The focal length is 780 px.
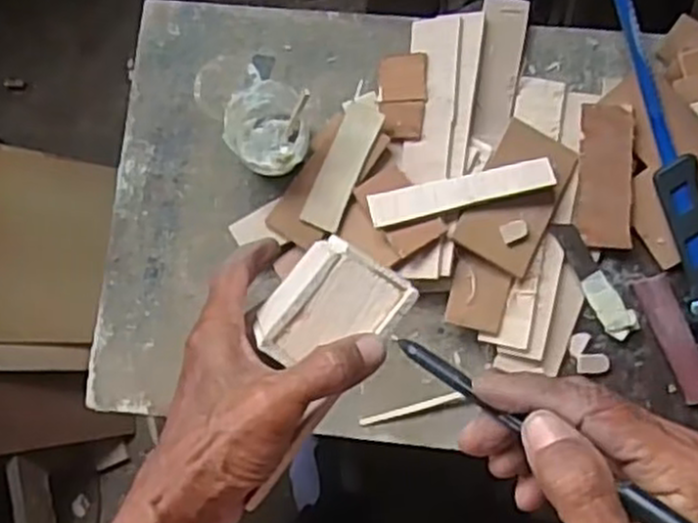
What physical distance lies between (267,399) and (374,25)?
16.19 inches

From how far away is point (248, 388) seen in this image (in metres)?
0.33

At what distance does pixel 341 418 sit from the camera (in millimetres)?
612

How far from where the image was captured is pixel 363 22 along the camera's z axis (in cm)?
64.6

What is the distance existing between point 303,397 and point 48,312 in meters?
0.78

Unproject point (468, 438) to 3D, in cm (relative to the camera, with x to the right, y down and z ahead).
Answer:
(4.9, 7.2, 32.2)

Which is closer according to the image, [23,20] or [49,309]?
[49,309]

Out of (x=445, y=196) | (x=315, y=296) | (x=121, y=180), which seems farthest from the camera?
(x=121, y=180)

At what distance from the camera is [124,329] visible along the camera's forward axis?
2.065 feet

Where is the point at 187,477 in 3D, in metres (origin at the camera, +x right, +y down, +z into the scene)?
(-0.068, 0.091, 0.329)

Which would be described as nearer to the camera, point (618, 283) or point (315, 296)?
point (315, 296)

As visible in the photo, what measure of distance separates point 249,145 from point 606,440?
42.2 centimetres

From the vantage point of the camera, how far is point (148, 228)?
0.64 metres

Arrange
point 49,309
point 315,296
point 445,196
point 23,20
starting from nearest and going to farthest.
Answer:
point 315,296 → point 445,196 → point 49,309 → point 23,20

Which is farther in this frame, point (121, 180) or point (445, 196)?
point (121, 180)

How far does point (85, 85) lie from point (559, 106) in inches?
34.61

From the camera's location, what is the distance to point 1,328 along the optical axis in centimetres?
99.3

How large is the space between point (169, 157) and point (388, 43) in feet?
0.67

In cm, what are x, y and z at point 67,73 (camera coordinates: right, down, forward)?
(-46.0, -30.6, 125.5)

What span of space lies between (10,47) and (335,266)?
1112mm

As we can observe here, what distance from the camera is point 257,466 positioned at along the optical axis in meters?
0.33

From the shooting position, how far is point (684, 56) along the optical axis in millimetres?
596

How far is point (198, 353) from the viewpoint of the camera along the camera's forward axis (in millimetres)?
364
